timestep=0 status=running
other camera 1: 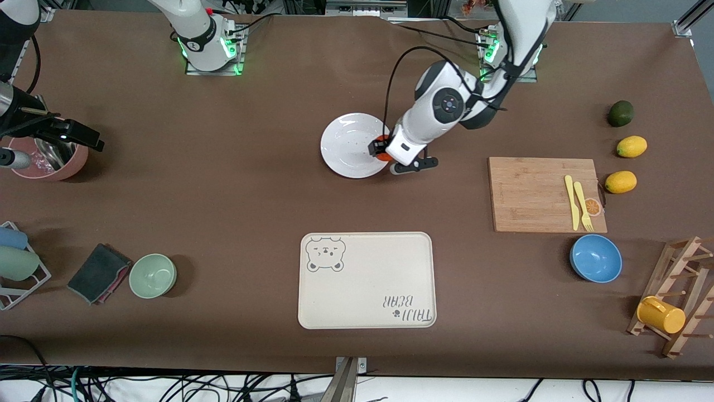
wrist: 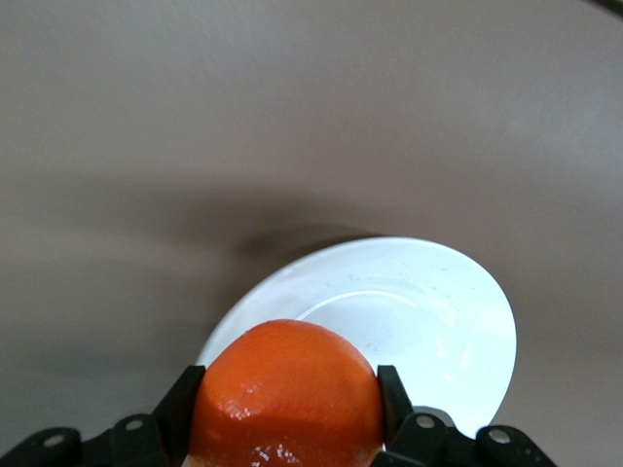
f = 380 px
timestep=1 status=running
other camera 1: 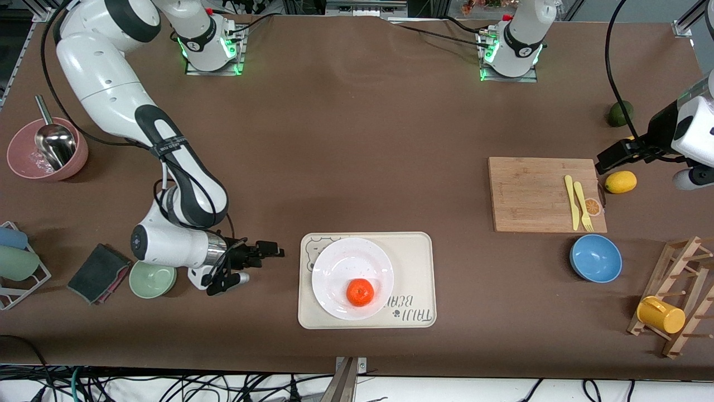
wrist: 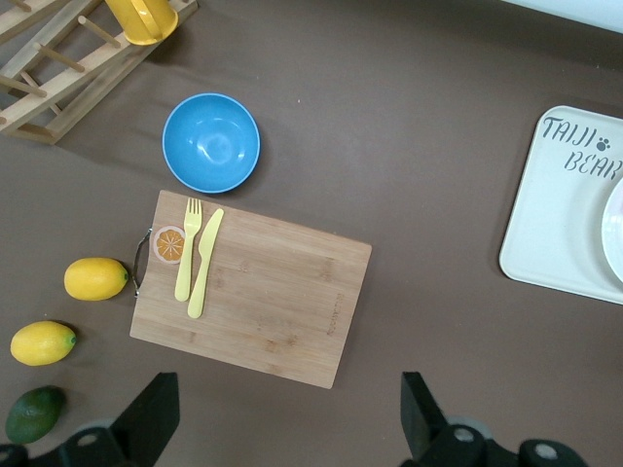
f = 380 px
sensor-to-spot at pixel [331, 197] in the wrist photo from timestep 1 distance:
22.7 inches
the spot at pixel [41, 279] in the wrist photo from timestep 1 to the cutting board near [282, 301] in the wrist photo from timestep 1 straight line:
15.2 inches
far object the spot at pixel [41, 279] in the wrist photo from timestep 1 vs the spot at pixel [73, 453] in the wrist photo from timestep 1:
the spot at pixel [41, 279] in the wrist photo from timestep 1
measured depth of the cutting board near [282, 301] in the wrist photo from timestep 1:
22.8 inches
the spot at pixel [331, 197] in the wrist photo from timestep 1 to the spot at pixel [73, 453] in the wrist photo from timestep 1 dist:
19.7 inches
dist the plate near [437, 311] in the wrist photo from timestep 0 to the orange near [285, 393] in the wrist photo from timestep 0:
6.4 inches
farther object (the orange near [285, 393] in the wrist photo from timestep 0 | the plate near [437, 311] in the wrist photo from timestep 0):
the plate
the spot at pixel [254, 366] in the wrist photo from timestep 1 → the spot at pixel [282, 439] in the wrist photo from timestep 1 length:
5.4 inches
